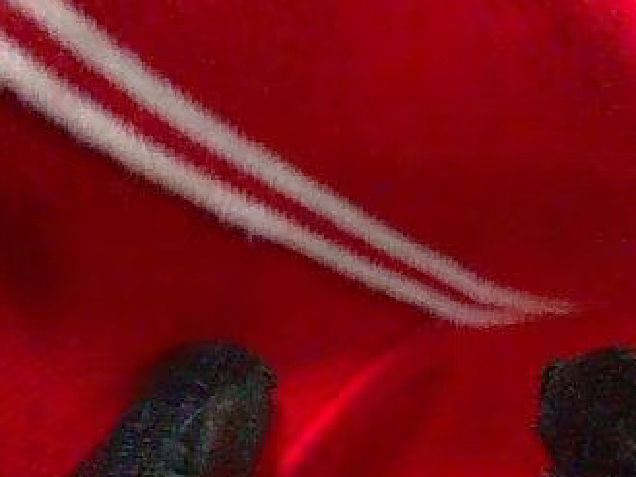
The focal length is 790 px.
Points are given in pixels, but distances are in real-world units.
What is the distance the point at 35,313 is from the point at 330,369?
1.73 inches

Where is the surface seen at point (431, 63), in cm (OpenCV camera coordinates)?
(1.2, -1.9, 8.5)

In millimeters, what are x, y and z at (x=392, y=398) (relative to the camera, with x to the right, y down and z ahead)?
(12, 26, 122)

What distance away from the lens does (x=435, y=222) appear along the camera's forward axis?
9.7cm

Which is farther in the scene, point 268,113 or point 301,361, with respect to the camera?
point 301,361

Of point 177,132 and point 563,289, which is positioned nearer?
point 177,132

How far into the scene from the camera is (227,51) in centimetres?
7.9

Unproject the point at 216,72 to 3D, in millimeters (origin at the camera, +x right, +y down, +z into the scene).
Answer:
(-10, -17, 80)

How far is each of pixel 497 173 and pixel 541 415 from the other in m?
0.030

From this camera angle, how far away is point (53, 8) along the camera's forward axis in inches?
2.85

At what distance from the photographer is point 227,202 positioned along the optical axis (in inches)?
3.60

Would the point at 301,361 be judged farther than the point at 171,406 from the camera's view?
Yes

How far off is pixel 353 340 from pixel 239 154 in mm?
39

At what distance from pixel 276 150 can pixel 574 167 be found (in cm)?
3.5

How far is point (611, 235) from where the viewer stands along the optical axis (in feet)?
0.325

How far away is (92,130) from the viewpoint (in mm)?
80

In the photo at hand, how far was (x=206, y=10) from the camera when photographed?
77 mm

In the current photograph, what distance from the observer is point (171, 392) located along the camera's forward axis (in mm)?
83

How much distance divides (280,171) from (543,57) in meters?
0.031

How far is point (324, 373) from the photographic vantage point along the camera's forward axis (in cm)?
11.5
